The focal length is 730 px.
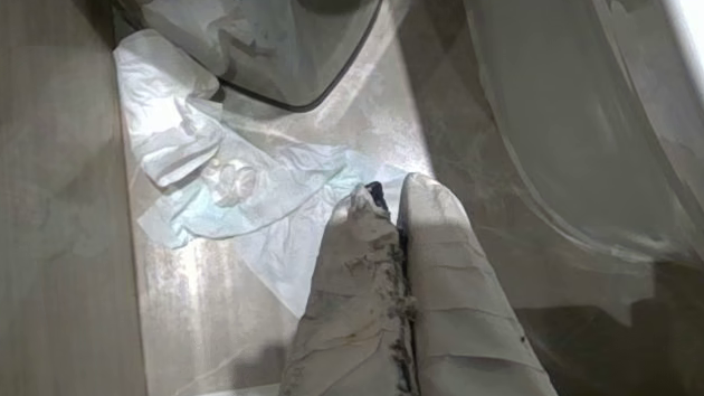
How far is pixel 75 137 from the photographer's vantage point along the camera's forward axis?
1.815 feet

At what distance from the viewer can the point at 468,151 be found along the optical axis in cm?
67.7

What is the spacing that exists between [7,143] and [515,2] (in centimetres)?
41.8

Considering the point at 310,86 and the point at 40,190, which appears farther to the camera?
the point at 310,86

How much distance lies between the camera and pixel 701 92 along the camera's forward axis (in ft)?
0.815

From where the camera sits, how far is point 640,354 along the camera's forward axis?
0.601 m

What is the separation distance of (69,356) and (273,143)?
0.839 ft

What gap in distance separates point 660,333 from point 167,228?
0.433 meters

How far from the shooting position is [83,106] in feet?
1.897

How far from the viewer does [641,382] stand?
23.61 inches

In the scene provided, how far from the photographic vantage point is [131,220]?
0.652 meters

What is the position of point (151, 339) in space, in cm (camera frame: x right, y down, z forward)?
(-17.9, 12.7, 63.7)

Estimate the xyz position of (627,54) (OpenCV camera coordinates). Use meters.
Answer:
(0.106, -0.055, 0.288)

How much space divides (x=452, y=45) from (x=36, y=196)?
1.305ft

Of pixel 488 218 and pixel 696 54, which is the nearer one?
pixel 696 54

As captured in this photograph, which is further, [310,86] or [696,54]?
[310,86]

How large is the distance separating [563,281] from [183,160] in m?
0.349

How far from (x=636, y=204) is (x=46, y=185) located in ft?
1.497

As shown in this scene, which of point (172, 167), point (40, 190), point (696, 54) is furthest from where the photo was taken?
point (172, 167)

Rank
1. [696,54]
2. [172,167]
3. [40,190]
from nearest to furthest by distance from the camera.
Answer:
[696,54] < [40,190] < [172,167]

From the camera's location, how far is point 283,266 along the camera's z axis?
2.112 feet

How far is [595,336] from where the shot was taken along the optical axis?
23.87 inches

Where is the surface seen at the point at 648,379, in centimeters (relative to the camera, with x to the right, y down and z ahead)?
(24.5, 15.1, 60.0)
